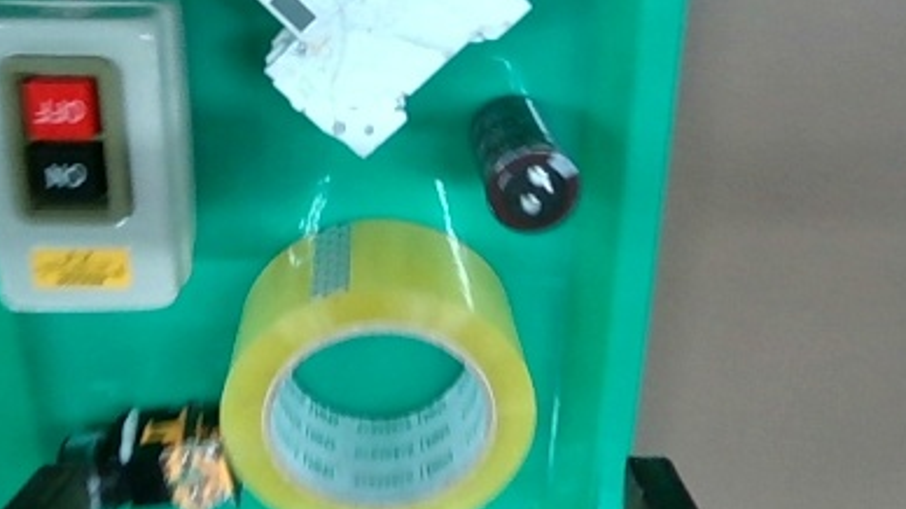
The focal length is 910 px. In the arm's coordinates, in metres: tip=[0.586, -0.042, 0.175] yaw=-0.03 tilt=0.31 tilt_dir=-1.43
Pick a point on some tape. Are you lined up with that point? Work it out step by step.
Tape: at (381, 379)
Going straight down, the gripper lands at: (361, 162)
Gap right in the image: about 0.003 m
Gap up in the image: about -0.114 m
Image right, in the arm's axes = (cos(yaw), sin(yaw)) = (cos(-0.03), sin(-0.03)) = (1.000, -0.030)
Image up, in the arm's axes = (-sin(yaw), cos(yaw)) = (0.030, 1.000)
Move = gap right * image right + gap up * image up = 0.003 * (1.000, -0.030) + (-0.114) * (0.030, 1.000) = (0.000, -0.114) m
New position = tip + move = (0.586, -0.042) + (0.000, -0.114) = (0.586, -0.156) m
Distance to move = sqrt(0.000^2 + (-0.114)^2) = 0.114 m
Lined up (within 0.02 m)? 0.114 >= 0.02, so no
